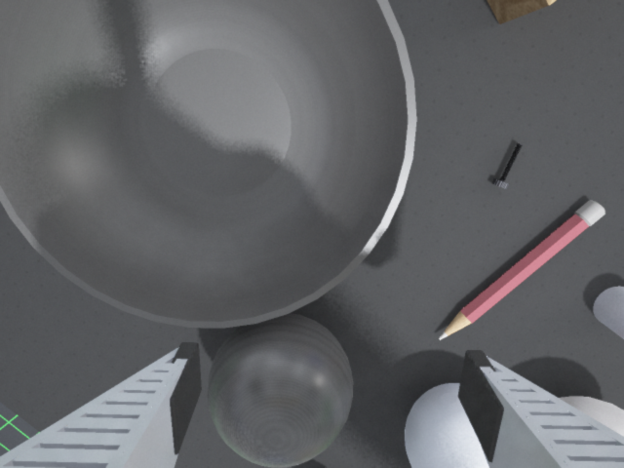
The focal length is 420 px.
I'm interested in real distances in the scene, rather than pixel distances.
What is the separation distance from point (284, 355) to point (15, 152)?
0.13m

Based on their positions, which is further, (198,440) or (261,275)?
(198,440)

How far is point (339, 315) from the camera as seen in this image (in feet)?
0.73

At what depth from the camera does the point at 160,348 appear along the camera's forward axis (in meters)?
0.23

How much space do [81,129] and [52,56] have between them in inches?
1.14

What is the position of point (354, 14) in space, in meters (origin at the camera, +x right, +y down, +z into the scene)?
(0.015, -0.078, 0.149)

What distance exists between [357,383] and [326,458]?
0.06 m

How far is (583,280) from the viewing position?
220 mm

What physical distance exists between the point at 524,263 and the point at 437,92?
9.4 cm

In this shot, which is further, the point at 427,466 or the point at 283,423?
the point at 427,466

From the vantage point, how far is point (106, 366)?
0.755 feet

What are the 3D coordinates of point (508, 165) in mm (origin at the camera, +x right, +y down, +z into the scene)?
(91, -32, 196)

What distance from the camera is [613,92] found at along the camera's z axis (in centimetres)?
19.2

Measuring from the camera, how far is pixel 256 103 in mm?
187

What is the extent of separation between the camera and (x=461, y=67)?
187mm

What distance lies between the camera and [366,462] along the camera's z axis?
0.831 ft

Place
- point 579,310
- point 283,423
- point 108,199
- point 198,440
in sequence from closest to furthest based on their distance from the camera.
point 283,423 < point 108,199 < point 579,310 < point 198,440
